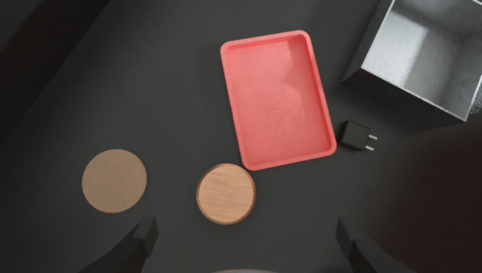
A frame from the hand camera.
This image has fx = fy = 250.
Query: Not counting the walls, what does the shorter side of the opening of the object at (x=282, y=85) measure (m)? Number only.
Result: 0.134
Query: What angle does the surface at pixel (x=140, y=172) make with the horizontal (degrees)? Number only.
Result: 0
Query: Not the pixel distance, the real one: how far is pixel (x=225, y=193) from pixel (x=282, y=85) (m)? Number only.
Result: 0.194
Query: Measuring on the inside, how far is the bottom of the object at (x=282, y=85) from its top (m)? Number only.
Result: 0.016
